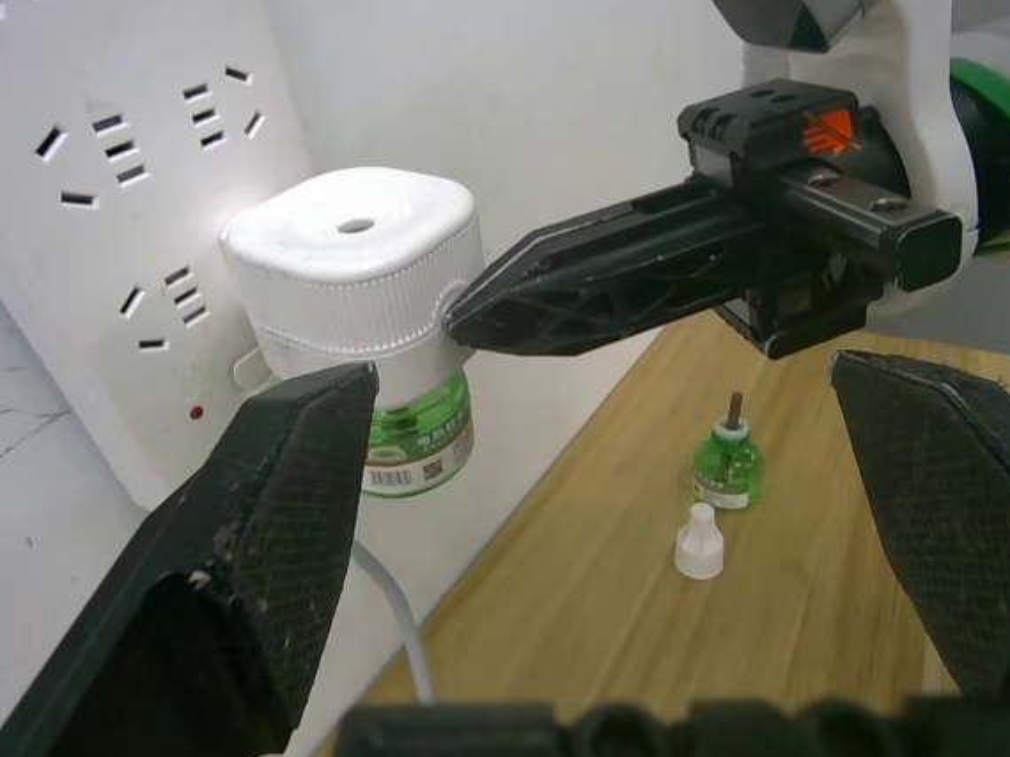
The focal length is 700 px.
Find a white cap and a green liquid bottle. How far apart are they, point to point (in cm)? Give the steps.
White cap: pixel (699, 541), depth ~ 39.2 cm
Green liquid bottle: pixel (424, 428), depth ~ 17.4 cm
Difference in the image plane ~ 14.6 cm
Depth difference = 39.2 - 17.4 = 21.8 cm
Straight-line distance = sqrt(difference in the image plane**2 + depth difference**2) = sqrt(14.6**2 + 21.8**2) = 26.2 cm
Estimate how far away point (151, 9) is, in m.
0.16
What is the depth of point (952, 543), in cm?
7.6
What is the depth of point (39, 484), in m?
0.19
